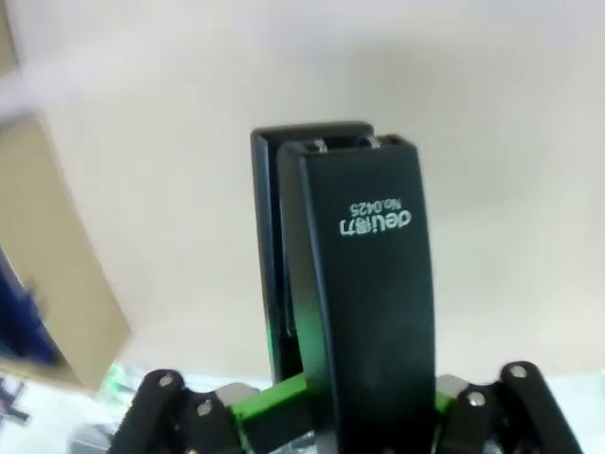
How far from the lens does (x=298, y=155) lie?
0.09 metres

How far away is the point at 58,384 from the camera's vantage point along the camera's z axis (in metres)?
0.33

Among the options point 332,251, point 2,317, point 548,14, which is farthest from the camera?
point 2,317

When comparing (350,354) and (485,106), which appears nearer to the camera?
(350,354)

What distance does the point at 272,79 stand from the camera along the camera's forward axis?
22.9cm

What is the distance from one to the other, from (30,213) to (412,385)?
28.2 centimetres

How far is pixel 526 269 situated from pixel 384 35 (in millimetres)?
195

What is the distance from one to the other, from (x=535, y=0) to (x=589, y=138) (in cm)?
9.5

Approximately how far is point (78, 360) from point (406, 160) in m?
0.33

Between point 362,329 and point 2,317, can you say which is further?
point 2,317

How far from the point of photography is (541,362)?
32.7 cm

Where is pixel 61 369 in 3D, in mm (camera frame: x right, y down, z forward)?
(-240, 138, 344)

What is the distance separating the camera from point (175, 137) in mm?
258

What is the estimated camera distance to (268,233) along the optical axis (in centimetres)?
13.9

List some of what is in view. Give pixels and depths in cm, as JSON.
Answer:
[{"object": "black stapler", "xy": [358, 301], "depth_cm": 9.1}]

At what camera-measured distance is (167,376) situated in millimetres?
118

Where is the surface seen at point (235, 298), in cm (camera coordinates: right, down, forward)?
(-5.5, 5.8, 33.2)

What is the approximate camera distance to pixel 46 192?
0.27 m
